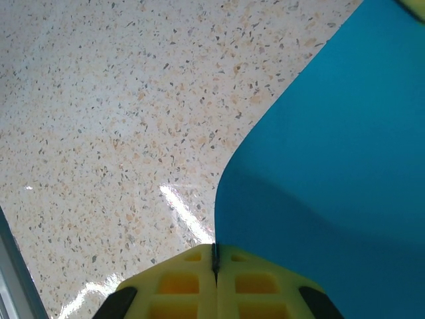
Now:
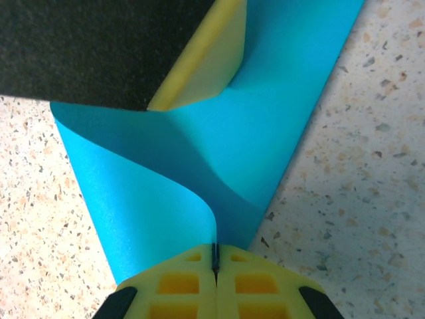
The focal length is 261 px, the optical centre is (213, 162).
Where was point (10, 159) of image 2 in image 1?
[203, 97]
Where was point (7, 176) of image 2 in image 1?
[192, 112]
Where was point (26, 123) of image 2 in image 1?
[238, 67]
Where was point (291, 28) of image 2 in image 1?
out of view
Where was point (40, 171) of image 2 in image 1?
[238, 117]
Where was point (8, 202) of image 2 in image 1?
[183, 137]
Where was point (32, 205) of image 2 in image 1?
[212, 147]
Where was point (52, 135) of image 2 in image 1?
[267, 86]
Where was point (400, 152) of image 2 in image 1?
out of view
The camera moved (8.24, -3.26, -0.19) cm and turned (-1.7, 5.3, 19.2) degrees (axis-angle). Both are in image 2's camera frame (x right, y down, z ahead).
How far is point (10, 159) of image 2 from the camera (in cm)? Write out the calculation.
Same point in image 1: (203, 97)
Lens distortion: small
With the camera's turn undone = (203, 97) rotated by (1.7, -5.3, -19.2) degrees = (156, 99)
Disparity in x = 156 − 10 = 146 px
Pixels from centre = 156 − 213 = -57 px
Depth = (focal length × move right − pixels from centre × move ahead) / disparity = (261 × 8.24 − (-57) × (-0.19)) / 146 = (2150.64 − 10.83) / 146 = 2139.81 / 146 = 14.7 cm
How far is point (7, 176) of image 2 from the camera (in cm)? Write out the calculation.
Same point in image 1: (192, 112)
Lens distortion: small
With the camera's turn undone = (192, 112) rotated by (1.7, -5.3, -19.2) degrees = (151, 117)
Disparity in x = 151 − 7 = 144 px
Pixels from centre = 151 − 213 = -62 px
Depth = (focal length × move right − pixels from centre × move ahead) / disparity = (261 × 8.24 − (-62) × (-0.19)) / 144 = (2150.64 − 11.78) / 144 = 2138.86 / 144 = 14.9 cm
